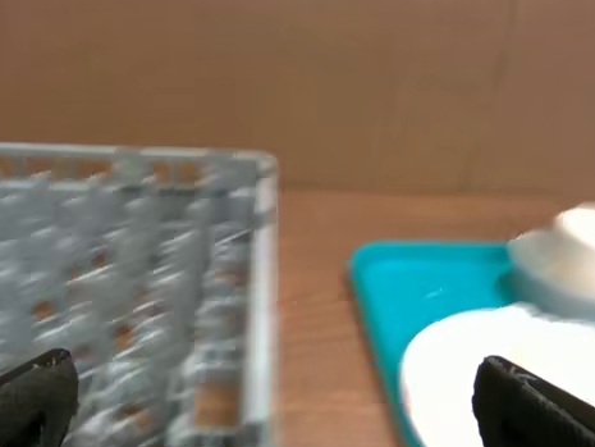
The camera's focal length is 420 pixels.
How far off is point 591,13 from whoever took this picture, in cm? From the viewpoint of this photo, point 591,13 is 54.0 centimeters away.
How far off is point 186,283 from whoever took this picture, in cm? From the viewpoint of this photo, point 186,283 is 38.8 centimeters away.
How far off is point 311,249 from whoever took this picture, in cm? From the viewpoint of this photo, point 311,249 is 48.0 centimeters away.
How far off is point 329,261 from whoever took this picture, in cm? From the viewpoint of this photo, point 329,261 is 45.8 centimeters away.
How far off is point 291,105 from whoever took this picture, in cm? From the viewpoint of this photo, point 291,105 is 56.9 centimeters away.
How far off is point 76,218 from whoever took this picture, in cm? From the viewpoint of this photo, point 76,218 is 40.4 centimeters away.
